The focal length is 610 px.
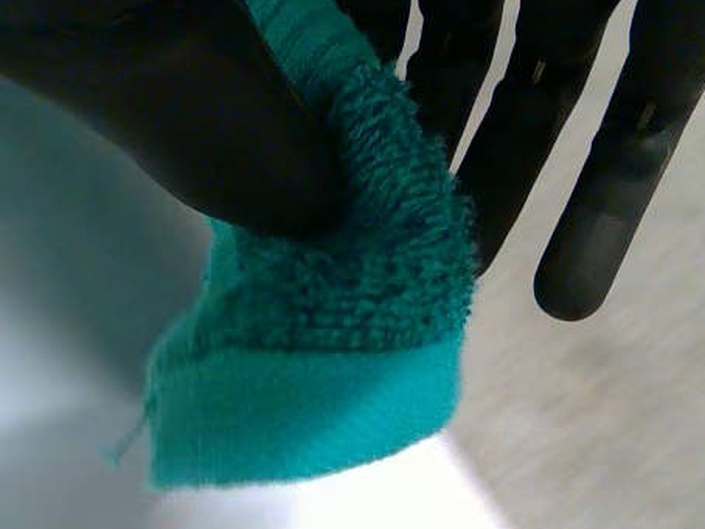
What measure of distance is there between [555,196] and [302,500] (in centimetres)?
34.2

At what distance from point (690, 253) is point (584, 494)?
22.6cm

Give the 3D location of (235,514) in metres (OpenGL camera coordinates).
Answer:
(-0.054, -0.115, -0.276)

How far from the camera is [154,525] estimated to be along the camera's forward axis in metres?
0.238

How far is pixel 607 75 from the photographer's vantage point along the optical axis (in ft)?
1.664

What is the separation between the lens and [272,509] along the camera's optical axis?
0.978 feet

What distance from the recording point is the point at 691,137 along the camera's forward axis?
486mm

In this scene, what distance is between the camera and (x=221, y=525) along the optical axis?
26.5cm

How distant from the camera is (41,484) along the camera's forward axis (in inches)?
8.55

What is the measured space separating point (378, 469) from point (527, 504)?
20.4 cm

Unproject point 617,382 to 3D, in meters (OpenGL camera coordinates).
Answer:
(0.227, -0.101, -0.509)

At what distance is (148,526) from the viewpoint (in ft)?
0.772

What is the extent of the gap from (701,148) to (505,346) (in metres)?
0.229

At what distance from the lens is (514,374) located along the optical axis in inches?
21.31

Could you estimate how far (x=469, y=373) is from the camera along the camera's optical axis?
55.6cm

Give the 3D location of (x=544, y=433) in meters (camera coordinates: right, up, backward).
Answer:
(0.172, -0.152, -0.533)

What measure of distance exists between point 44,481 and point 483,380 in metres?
0.406

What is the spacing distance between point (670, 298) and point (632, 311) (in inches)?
1.21
